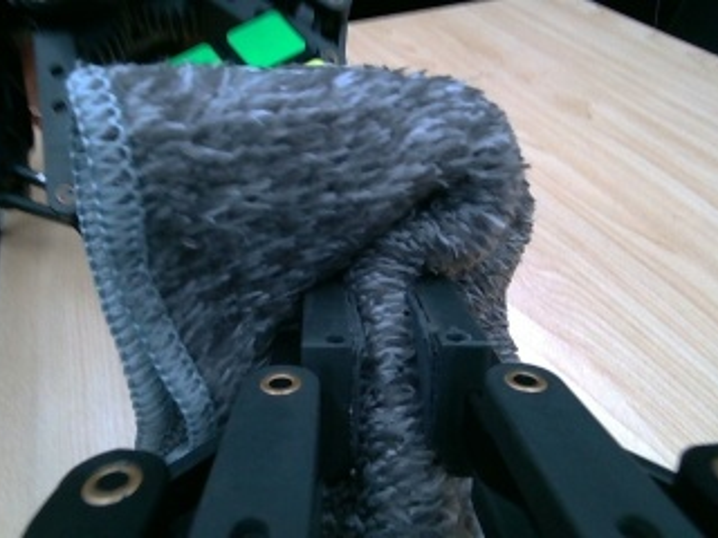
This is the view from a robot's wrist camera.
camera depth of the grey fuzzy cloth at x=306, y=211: 8cm.
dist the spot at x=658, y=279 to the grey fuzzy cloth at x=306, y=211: 25cm.
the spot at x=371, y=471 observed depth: 8cm.
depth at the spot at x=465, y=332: 8cm.
